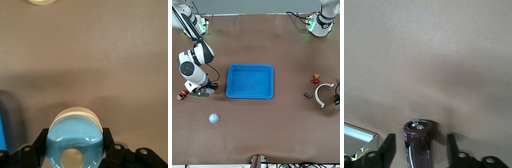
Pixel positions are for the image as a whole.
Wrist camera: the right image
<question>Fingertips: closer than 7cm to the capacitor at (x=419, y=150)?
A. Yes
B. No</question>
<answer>A</answer>
